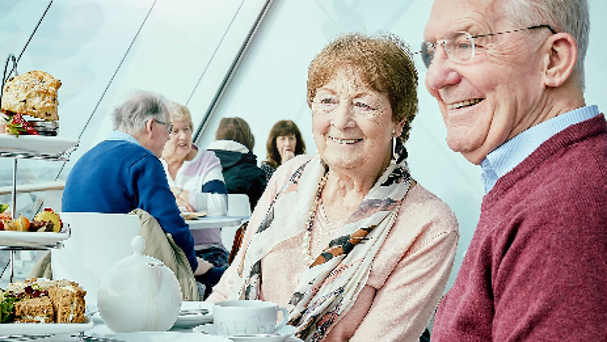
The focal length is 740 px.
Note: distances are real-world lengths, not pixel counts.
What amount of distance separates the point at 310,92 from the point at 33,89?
0.90m

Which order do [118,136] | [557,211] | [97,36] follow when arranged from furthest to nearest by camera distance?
[97,36], [118,136], [557,211]

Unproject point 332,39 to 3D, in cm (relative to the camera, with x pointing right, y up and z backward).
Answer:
(8, 36, -206)

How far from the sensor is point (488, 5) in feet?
3.85

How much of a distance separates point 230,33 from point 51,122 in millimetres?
9237

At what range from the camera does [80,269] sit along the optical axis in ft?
8.36

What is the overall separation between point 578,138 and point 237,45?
966 cm

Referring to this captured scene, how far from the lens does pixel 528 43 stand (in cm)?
113

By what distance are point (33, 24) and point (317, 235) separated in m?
6.08

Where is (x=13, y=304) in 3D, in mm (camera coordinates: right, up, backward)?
(-507, -234, -1277)

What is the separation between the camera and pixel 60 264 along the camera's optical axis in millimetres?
2536

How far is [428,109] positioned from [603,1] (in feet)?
5.50

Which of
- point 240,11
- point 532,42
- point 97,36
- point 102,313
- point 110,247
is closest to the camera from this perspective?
point 532,42

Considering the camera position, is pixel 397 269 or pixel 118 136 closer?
pixel 397 269

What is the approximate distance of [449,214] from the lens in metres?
1.87

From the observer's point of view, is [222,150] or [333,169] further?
[222,150]

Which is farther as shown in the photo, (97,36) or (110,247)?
(97,36)

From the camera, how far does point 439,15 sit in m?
1.25

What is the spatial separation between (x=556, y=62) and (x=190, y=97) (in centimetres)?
983

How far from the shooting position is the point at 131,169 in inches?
123

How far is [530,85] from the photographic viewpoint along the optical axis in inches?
44.9

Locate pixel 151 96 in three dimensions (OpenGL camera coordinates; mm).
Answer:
(-779, 383, -3771)

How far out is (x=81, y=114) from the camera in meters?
8.87
